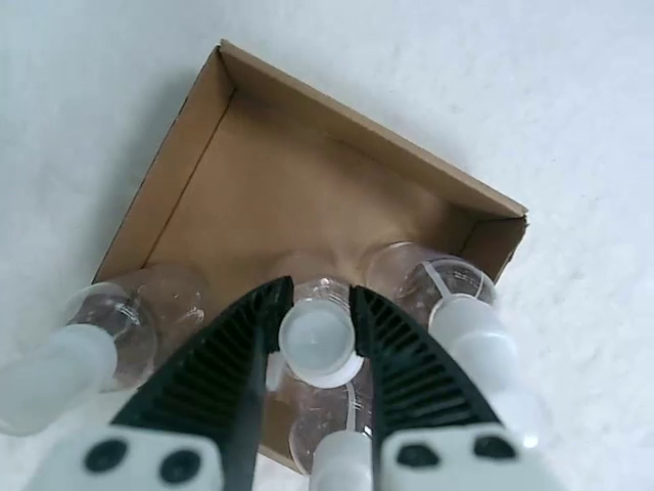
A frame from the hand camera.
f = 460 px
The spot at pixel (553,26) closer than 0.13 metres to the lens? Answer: Nope
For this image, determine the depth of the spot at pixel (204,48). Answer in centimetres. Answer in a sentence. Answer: Looking through the camera, the spot at pixel (204,48) is about 27.0 centimetres away.
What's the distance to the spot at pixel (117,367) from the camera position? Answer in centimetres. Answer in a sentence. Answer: The z-distance from the camera to the spot at pixel (117,367) is 15.5 centimetres.
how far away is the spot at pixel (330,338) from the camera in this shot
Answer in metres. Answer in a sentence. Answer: Along the camera's viewing axis, the spot at pixel (330,338) is 0.124 metres out.
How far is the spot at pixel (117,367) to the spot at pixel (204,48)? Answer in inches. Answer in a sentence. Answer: The real-world distance between the spot at pixel (117,367) and the spot at pixel (204,48) is approximately 7.6 inches.
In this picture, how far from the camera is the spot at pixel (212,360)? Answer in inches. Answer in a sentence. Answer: From the viewpoint of this photo, the spot at pixel (212,360) is 4.0 inches away.
